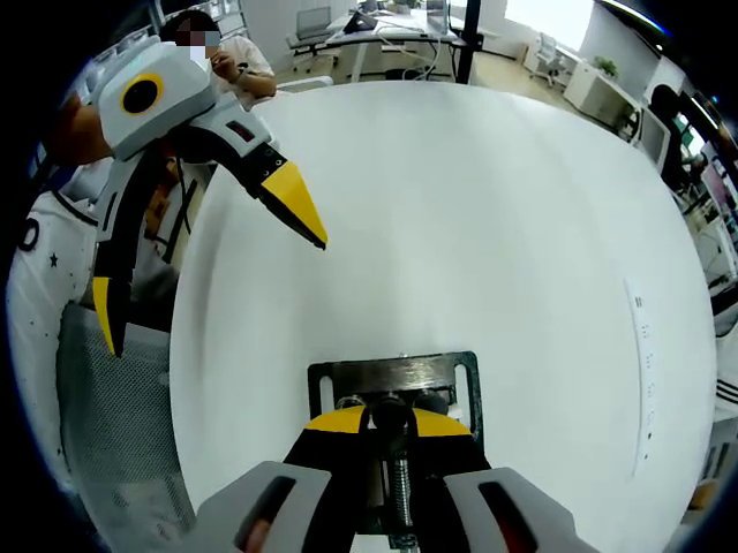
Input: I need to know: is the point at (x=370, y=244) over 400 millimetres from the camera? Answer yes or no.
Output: No
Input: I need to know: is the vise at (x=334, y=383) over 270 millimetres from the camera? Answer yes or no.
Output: No
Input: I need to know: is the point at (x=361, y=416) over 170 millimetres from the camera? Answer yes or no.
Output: No
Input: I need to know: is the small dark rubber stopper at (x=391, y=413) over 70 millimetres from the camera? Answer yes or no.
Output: Yes
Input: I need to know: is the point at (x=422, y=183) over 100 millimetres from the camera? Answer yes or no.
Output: Yes
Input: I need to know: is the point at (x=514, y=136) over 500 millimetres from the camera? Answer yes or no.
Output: No
